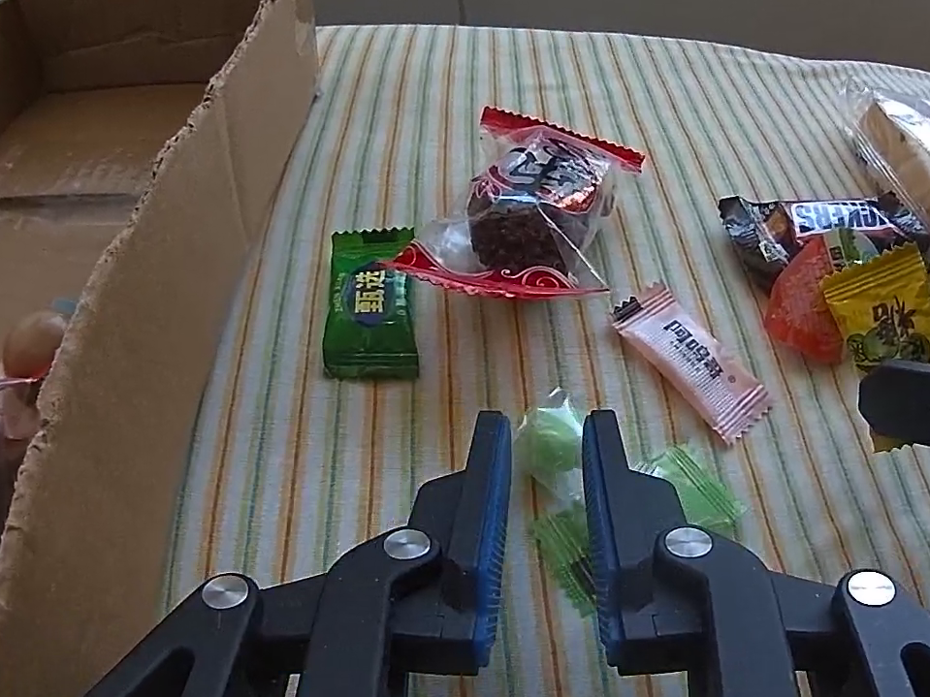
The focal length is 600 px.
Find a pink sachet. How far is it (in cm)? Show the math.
Pixel: (689, 364)
Endpoints: (629, 296), (753, 424)
Size in the image = sqrt((753 - 629)**2 + (424 - 296)**2) = 178 px
True size ~ 4.9 cm
Distance from the camera = focal length * true size / size in the image = 600 * 4.9 / 178 = 16.5 cm
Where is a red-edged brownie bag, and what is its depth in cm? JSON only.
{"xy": [544, 214], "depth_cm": 14.3}
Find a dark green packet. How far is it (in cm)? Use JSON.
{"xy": [371, 306], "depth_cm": 14.9}
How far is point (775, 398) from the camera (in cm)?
15.3
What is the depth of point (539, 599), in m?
0.11
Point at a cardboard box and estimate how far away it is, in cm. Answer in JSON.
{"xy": [200, 175], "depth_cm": 11.2}
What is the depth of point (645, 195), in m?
0.20
